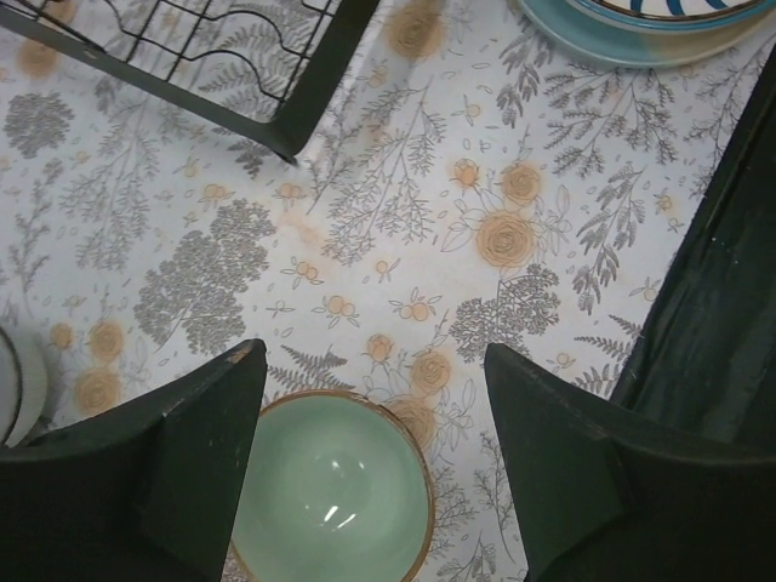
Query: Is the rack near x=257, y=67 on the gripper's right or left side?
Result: left
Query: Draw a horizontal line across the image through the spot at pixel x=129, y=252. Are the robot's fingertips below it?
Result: Yes.
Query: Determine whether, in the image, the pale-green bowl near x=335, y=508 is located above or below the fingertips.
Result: In the image, the pale-green bowl near x=335, y=508 is below the fingertips.
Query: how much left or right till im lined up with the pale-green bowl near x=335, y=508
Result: It's 25 millimeters left.
